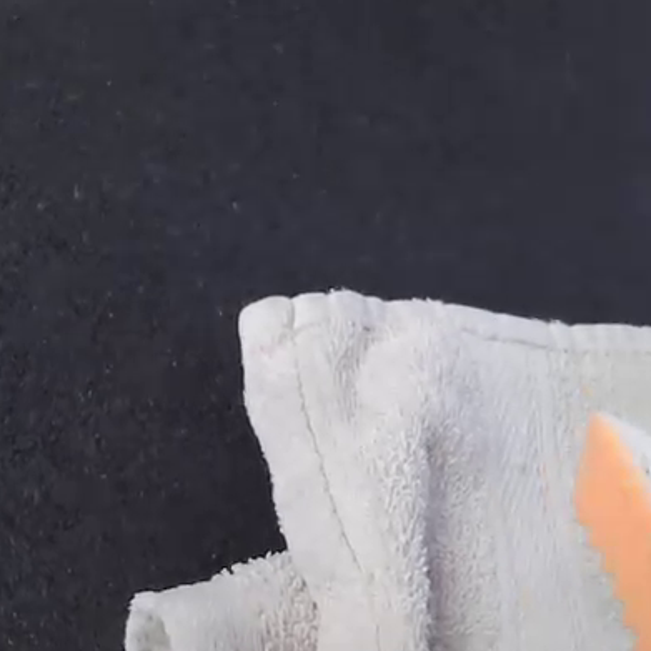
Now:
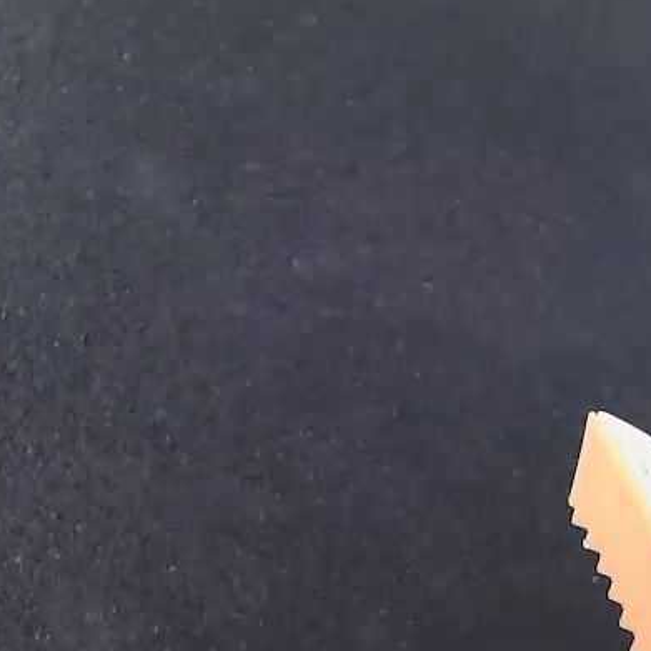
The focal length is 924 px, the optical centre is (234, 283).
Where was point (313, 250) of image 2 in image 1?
[99, 175]
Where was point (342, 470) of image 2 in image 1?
[130, 433]
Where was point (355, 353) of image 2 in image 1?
[145, 293]
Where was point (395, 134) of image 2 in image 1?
[203, 33]
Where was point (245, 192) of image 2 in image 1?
[24, 115]
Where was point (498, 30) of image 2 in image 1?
out of view
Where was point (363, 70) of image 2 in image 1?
out of view
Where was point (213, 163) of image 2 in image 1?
out of view
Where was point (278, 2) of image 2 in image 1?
out of view
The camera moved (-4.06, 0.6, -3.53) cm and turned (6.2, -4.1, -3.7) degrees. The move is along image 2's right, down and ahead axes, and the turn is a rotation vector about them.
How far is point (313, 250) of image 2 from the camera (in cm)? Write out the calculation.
Same point in image 1: (99, 175)
Lens distortion: small
With the camera's turn undone = (99, 175) rotated by (-6.2, 4.1, 3.7) degrees = (171, 270)
Shift in x = 171 - 313 = -142 px
Pixels from centre = 171 - 234 = -63 px
Depth = (focal length * move right - pixels from centre * move ahead) / shift = (924 * (-4.06) - (-63) * (-3.53)) / (-142) = (-3751.44 - 222.39) / (-142) = -3973.83 / (-142) = 28.0 cm
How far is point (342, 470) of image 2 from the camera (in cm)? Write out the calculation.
Same point in image 1: (130, 433)
Lens distortion: small
With the camera's turn undone = (130, 433) rotated by (-6.2, 4.1, 3.7) degrees = (182, 532)
Shift in x = 182 - 342 = -160 px
Pixels from centre = 182 - 234 = -52 px
Depth = (focal length * move right - pixels from centre * move ahead) / shift = (924 * (-4.06) - (-52) * (-3.53)) / (-160) = (-3751.44 - 183.56) / (-160) = -3935 / (-160) = 24.6 cm
